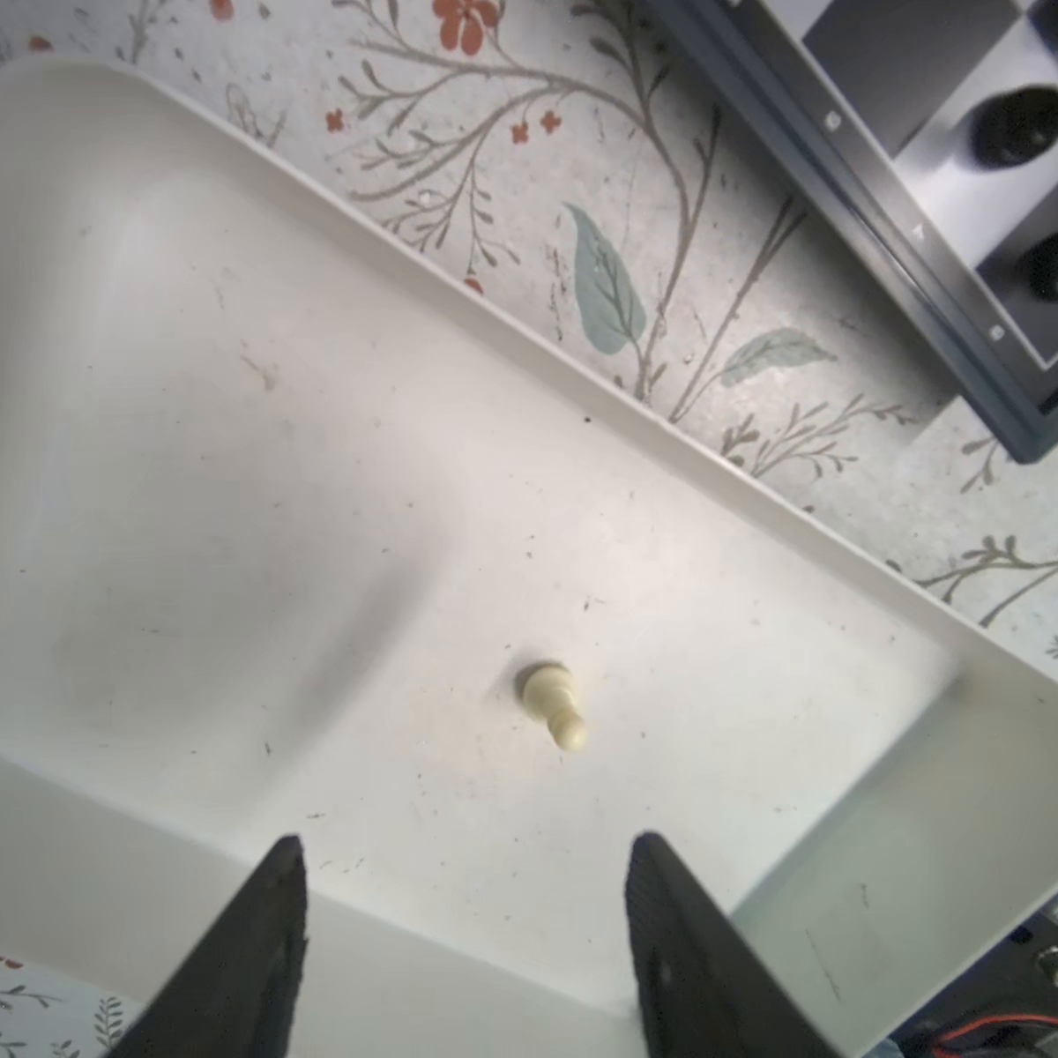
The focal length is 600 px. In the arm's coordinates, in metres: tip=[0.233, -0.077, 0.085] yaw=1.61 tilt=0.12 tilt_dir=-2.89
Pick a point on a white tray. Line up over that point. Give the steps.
White tray: at (132, 301)
Where the gripper would land: (466, 631)
Offset right in the image ≈ -0.076 m
Offset up in the image ≈ 0.079 m
Image right, in the arm's axes = (cos(yaw), sin(yaw)) = (cos(1.61), sin(1.61)) = (-0.039, 0.999)
Image up, in the arm's axes = (-sin(yaw), cos(yaw)) = (-0.999, -0.039)
Move = offset right × image right + offset up × image up = -0.076 × (-0.039, 0.999) + 0.079 × (-0.999, -0.039) = (-0.076, -0.079) m
New position = tip + move = (0.233, -0.077) + (-0.076, -0.079) = (0.157, -0.156) m
Length of the move = √((-0.076)² + (-0.079)²) = 0.110 m
Lined up already (within 0.02 m)? 0.110 ≥ 0.02, so no
